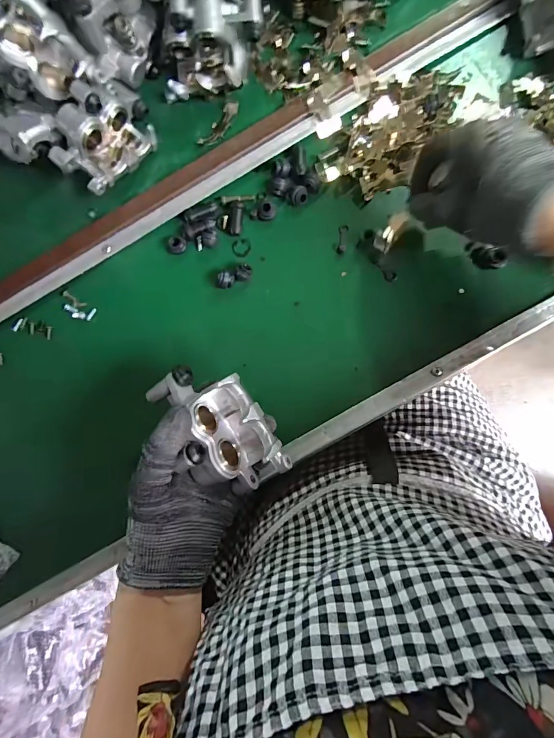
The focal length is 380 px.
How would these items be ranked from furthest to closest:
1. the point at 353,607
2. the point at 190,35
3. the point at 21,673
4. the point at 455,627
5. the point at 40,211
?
the point at 21,673, the point at 40,211, the point at 190,35, the point at 353,607, the point at 455,627

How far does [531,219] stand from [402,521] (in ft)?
0.682

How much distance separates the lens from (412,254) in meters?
0.355

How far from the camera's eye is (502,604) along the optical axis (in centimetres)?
17.1

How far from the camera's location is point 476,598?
176 millimetres

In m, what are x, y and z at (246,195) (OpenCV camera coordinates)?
(-0.030, -0.173, 0.375)

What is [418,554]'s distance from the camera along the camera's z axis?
22.1cm

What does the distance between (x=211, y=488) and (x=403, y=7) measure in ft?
1.663

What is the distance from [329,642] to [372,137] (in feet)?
1.329

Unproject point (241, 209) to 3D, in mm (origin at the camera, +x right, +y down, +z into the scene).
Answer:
(-35, -157, 370)

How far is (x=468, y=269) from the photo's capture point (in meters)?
0.350

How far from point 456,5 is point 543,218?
0.305 m

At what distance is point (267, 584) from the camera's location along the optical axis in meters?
0.252

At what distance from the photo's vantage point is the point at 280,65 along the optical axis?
373mm

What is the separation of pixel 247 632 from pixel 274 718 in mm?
50

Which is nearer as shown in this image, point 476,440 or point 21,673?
point 476,440

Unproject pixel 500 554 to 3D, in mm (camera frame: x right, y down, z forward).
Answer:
(119, 98, 199)

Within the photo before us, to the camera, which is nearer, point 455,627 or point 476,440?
point 455,627

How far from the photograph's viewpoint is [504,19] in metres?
0.365

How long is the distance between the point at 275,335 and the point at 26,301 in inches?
10.27

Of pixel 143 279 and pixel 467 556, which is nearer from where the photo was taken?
pixel 467 556

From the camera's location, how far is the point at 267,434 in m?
0.291

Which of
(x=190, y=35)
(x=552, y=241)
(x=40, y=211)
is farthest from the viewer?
(x=40, y=211)
